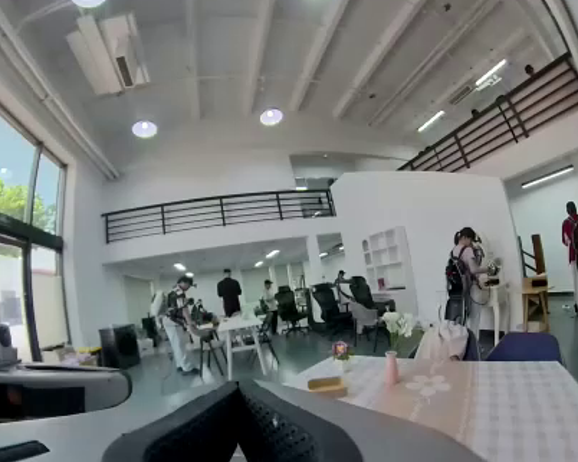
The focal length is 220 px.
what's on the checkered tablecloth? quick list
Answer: Pink vase with white flowers, small potted flowers, tan wooden-looking object, table runner
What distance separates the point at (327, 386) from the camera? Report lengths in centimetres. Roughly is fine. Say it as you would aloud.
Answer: eighty-one centimetres
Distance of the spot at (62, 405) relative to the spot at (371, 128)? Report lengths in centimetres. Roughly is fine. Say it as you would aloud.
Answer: eight hundred fifty-three centimetres
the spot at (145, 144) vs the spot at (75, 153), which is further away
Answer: the spot at (145, 144)
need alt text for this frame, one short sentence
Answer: Wide-angle view of a bright, high-ceilinged room with people standing and working around tables.
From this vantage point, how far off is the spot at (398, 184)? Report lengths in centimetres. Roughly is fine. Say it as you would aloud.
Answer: four hundred fourteen centimetres
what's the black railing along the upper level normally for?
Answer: It keeps people from falling off the raised level.
